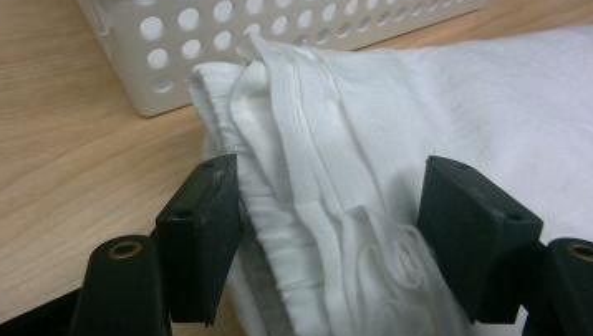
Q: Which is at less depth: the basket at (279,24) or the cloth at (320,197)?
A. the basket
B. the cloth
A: B. the cloth
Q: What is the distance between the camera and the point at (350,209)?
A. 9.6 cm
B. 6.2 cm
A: A. 9.6 cm
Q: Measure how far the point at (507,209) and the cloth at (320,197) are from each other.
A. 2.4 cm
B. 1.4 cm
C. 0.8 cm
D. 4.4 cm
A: D. 4.4 cm
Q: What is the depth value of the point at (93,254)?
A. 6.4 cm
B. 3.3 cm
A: A. 6.4 cm
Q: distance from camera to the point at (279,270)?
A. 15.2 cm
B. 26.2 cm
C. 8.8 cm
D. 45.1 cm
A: C. 8.8 cm
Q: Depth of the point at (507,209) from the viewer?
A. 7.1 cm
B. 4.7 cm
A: A. 7.1 cm
